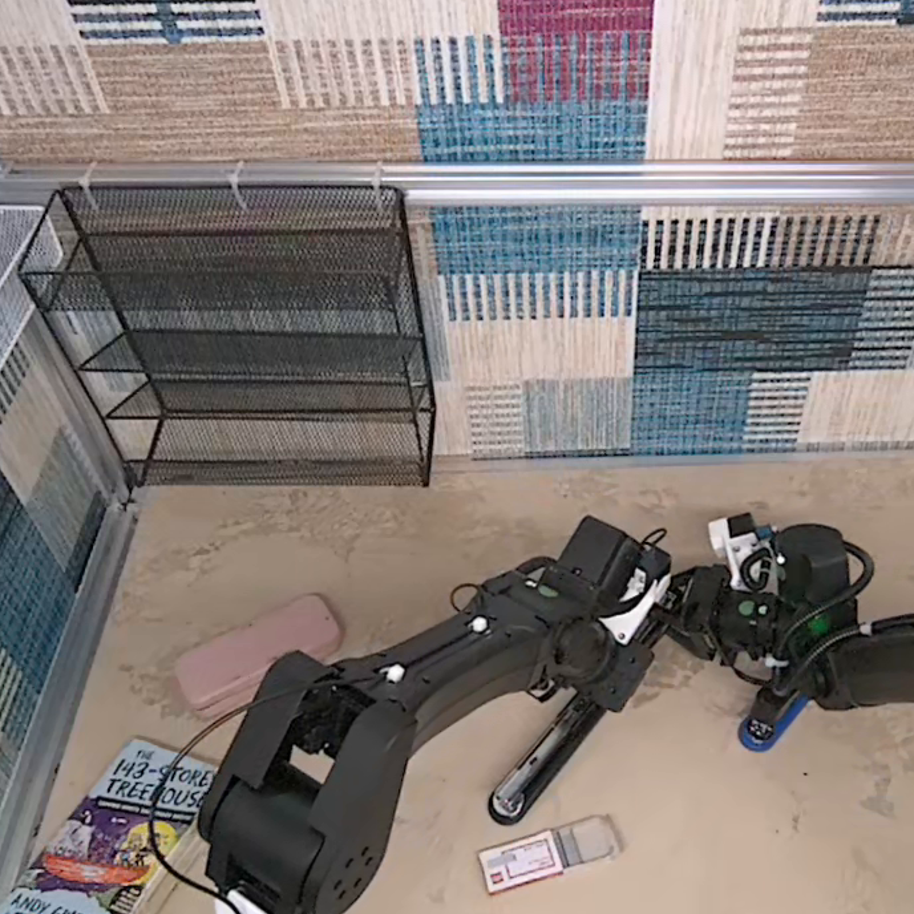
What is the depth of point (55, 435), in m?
1.14
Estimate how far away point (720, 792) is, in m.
0.96
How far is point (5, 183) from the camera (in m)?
0.94
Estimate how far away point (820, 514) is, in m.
1.21
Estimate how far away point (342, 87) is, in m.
0.91
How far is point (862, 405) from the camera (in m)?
1.24
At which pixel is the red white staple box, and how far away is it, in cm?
(529, 858), 90.5 cm
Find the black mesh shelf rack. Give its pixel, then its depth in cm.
(226, 335), 112.5 cm
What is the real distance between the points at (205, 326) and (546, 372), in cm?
38.5
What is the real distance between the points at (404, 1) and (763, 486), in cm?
65.7
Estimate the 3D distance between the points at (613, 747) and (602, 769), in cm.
2.5
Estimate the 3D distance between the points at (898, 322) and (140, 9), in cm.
82.3
